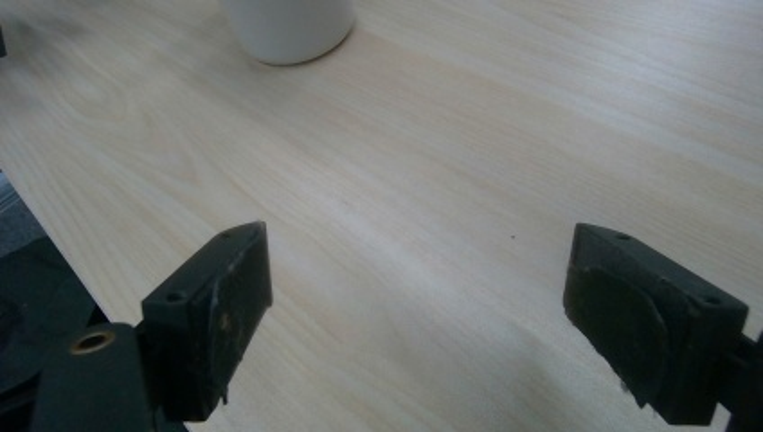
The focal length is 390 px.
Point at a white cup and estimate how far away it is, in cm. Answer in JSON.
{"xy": [290, 31], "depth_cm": 20.0}
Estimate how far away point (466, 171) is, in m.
0.165
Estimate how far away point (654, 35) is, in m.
0.192
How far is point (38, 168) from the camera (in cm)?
20.8
